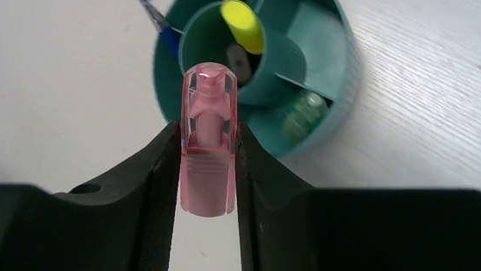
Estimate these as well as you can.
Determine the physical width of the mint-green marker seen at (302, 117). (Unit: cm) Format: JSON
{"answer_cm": 1.9}
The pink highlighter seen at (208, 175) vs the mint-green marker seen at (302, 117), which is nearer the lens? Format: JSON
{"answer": "pink highlighter"}
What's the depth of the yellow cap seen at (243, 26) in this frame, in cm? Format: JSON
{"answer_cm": 19.4}
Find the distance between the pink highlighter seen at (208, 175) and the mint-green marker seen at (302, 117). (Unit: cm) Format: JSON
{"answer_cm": 8.6}
